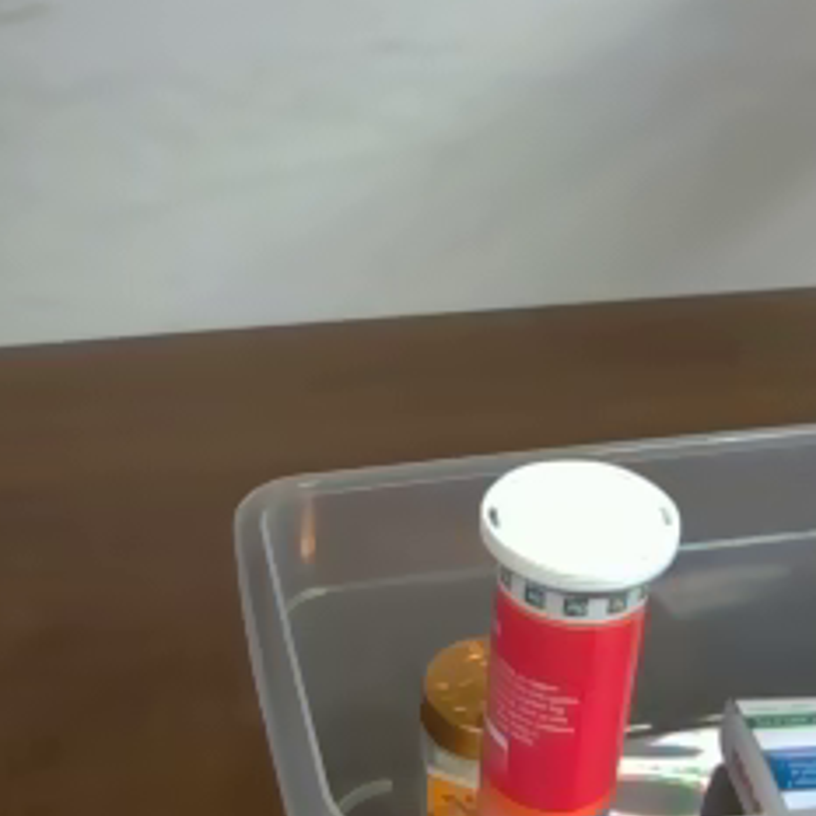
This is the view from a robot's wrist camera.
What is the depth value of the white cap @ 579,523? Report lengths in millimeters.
202 mm

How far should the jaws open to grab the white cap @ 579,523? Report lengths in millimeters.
34 mm

